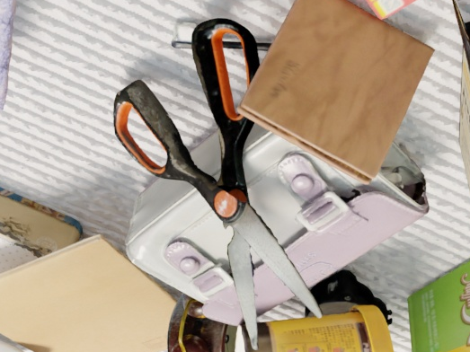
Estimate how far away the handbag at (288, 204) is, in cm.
64.1
